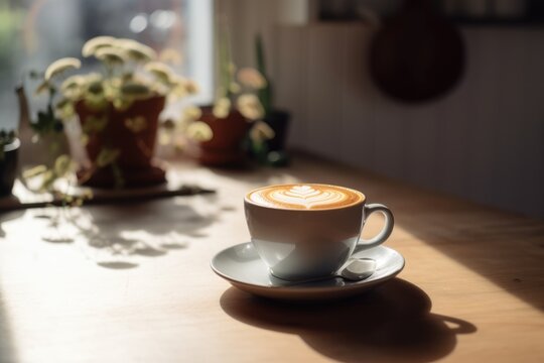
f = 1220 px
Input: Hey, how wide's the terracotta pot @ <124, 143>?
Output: 0.110 metres.
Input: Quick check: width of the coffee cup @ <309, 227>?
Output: 0.082 metres.
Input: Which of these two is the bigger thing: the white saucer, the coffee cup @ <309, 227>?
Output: The white saucer.
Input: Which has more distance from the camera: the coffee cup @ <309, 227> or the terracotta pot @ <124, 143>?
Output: The terracotta pot.
